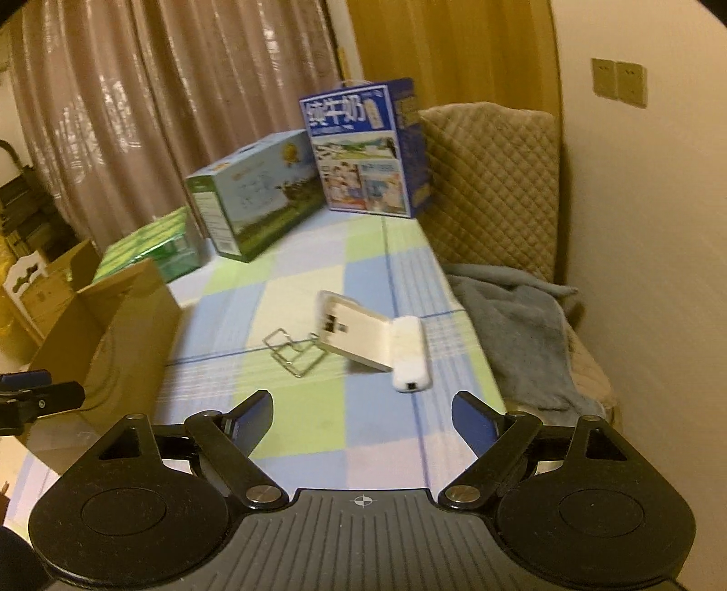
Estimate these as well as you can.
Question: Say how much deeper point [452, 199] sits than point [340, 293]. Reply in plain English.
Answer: It's 210 millimetres deeper.

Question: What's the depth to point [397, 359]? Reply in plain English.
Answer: Somewhere near 387 millimetres.

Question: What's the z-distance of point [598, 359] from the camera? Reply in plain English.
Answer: Around 786 millimetres.

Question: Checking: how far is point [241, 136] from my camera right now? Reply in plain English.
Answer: It's roughly 1395 millimetres from the lens.

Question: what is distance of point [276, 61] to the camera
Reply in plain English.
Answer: Its depth is about 1138 millimetres.

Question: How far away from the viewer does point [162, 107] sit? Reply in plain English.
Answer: 1142 millimetres.

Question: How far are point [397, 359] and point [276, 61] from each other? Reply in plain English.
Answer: Around 1433 millimetres, point to point.

